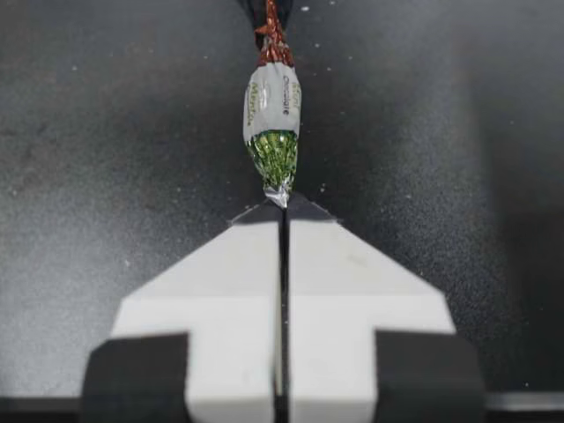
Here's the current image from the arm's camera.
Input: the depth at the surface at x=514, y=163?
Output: 356 mm
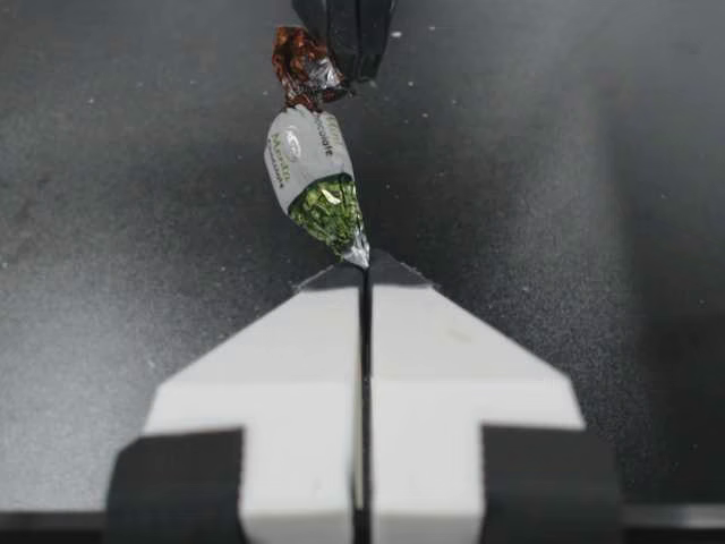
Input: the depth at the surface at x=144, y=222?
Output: 369 mm
